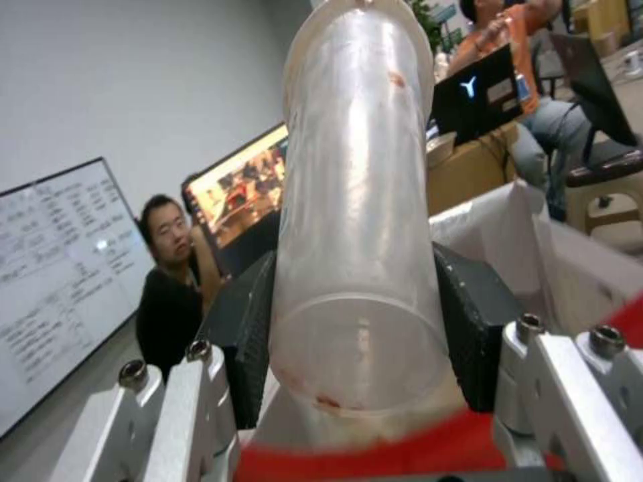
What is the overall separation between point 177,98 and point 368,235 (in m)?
3.686

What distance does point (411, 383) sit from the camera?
0.333 ft

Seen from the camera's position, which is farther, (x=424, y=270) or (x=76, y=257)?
(x=76, y=257)

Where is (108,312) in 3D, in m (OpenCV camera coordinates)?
(-1.419, 0.347, 2.192)

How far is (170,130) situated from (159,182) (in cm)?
48.1

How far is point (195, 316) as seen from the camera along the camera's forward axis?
148.3cm

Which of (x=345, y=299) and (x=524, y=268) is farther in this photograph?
(x=524, y=268)

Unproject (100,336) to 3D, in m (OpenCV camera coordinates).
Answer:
(-1.423, 0.450, 2.116)

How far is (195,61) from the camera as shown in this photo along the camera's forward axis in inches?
145.03

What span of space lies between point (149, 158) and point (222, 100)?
1402mm

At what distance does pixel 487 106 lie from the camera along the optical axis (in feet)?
4.523

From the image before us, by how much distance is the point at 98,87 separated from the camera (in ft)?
8.384

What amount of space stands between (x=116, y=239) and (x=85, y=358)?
2.136 feet

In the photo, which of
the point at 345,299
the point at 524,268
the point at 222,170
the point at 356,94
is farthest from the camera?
the point at 222,170

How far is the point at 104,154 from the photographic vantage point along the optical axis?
8.133 ft

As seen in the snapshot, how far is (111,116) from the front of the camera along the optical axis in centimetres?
260.4

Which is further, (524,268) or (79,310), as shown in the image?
(79,310)

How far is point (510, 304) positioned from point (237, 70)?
4.808m

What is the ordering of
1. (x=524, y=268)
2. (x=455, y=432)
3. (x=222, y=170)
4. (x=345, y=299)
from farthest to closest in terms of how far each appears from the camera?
(x=222, y=170)
(x=524, y=268)
(x=455, y=432)
(x=345, y=299)

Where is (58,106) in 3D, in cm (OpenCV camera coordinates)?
(-181.3, -72.7, 226.2)

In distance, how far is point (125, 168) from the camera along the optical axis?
8.555 ft

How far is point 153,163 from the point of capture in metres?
2.868

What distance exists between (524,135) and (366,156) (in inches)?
61.94
